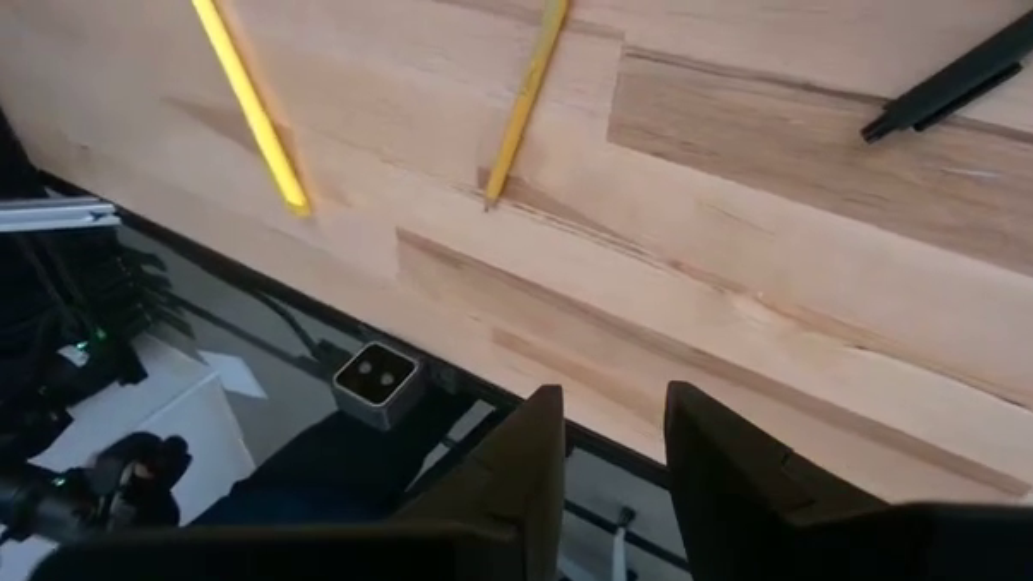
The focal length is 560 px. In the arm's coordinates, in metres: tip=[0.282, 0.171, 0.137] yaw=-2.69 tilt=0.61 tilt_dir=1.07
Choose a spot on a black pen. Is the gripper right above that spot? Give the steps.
Black pen: pixel (977, 83)
Where the gripper would land: (778, 146)
Gap right in the picture ≈ 0.051 m
Gap up in the picture ≈ 0.030 m
Picture right, in the arm's axes = (cos(yaw), sin(yaw)) = (cos(-2.69), sin(-2.69)) = (-0.900, -0.436)
Picture up, in the arm's axes = (-sin(yaw), cos(yaw)) = (0.436, -0.900)
Move = gap right × picture right + gap up × picture up = 0.051 × (-0.900, -0.436) + 0.030 × (0.436, -0.900) = (-0.033, -0.049) m
New position = tip + move = (0.282, 0.171) + (-0.033, -0.049) = (0.249, 0.122) m
Length of the move = √((-0.033)² + (-0.049)²) = 0.059 m
Lined up (within 0.02 m)? 0.059 ≥ 0.02, so no
